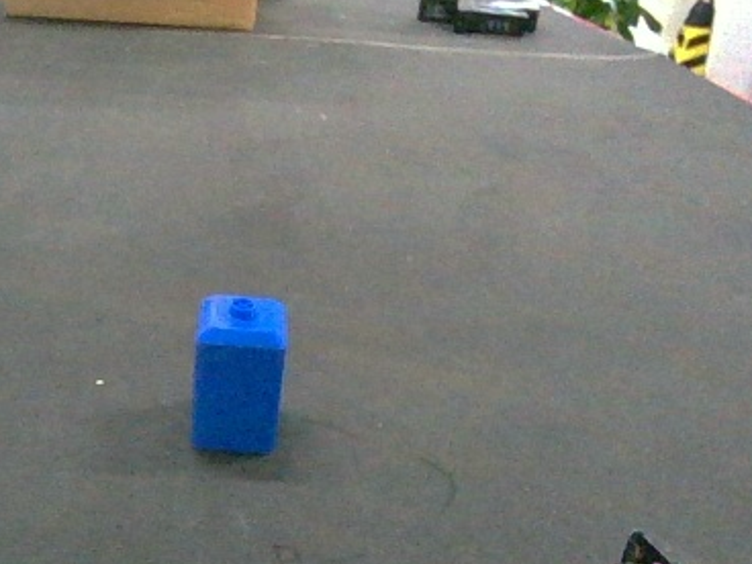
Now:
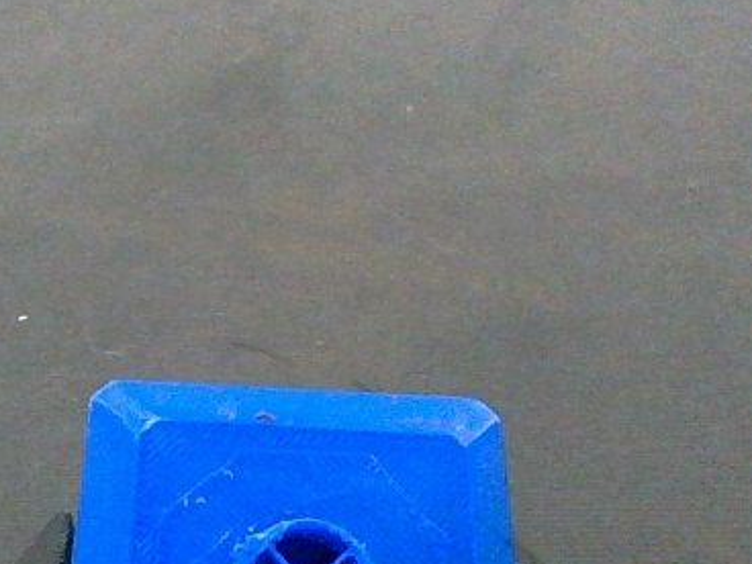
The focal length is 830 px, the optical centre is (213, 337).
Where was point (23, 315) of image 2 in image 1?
[99, 380]
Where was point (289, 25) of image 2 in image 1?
[287, 184]
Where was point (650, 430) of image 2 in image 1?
[662, 507]
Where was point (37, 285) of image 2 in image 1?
[107, 356]
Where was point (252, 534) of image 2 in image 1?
moved
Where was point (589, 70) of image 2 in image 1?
[544, 251]
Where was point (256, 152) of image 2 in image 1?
[284, 275]
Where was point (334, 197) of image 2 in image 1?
[361, 317]
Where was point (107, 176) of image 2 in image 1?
[151, 278]
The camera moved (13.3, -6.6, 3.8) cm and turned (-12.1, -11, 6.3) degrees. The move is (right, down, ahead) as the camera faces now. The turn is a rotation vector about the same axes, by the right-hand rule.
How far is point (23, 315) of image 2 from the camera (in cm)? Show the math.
In image 1: (99, 380)
Lens distortion: small
With the camera's turn undone = (99, 380) rotated by (12.1, 11, -6.3) degrees = (255, 207)
Disparity in x = 255 - 23 = 232 px
Pixels from centre = 255 - 213 = 42 px
Depth = (focal length · move right - pixels from centre · move ahead) / disparity = (830 · 13.3 - 42 · 3.8) / 232 = (11039 - 159.6) / 232 = 10879.4 / 232 = 46.9 cm
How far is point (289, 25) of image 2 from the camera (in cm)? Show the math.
In image 1: (287, 184)
Lens distortion: small
With the camera's turn undone = (287, 184) rotated by (12.1, 11, -6.3) degrees = (434, -35)
Disparity in x = 434 - 289 = 145 px
Pixels from centre = 434 - 213 = 221 px
Depth = (focal length · move right - pixels from centre · move ahead) / disparity = (830 · 13.3 - 221 · 3.8) / 145 = (11039 - 839.8) / 145 = 10199.2 / 145 = 70.3 cm
